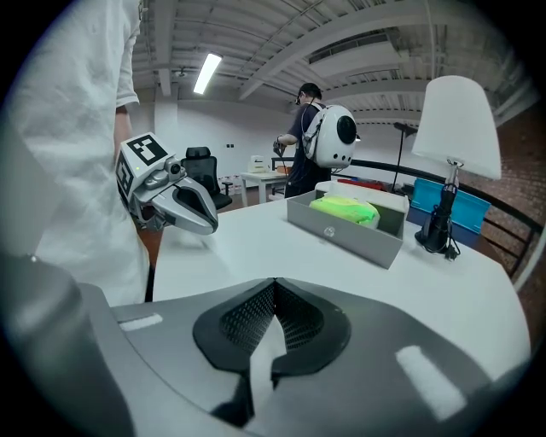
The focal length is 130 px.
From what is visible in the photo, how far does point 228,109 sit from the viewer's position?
288.4cm

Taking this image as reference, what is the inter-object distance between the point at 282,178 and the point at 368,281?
1245 mm

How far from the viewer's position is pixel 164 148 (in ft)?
0.547

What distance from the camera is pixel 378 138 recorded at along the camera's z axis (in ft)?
11.036

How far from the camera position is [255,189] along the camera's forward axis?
3723mm

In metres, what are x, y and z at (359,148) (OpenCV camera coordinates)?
(3.199, -2.559, 3.972)

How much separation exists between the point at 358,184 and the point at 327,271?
52.8 centimetres

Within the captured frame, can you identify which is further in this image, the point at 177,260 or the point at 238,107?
the point at 238,107

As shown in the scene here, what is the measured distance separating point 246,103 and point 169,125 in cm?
224.8

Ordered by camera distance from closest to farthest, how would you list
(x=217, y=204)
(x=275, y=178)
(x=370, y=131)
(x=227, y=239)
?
(x=227, y=239)
(x=275, y=178)
(x=217, y=204)
(x=370, y=131)

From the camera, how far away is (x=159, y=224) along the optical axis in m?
0.190

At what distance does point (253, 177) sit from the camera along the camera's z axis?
1331mm

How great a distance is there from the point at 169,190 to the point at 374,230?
324mm

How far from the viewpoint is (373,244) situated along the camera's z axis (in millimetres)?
173

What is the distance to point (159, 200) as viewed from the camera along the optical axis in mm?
148

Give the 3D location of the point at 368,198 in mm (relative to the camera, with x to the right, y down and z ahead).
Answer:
(226, -43, 268)

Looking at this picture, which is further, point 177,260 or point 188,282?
point 177,260

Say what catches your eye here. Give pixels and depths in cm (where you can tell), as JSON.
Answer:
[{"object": "white backpack", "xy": [328, 136]}, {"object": "pack", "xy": [344, 210], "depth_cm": 22.5}]
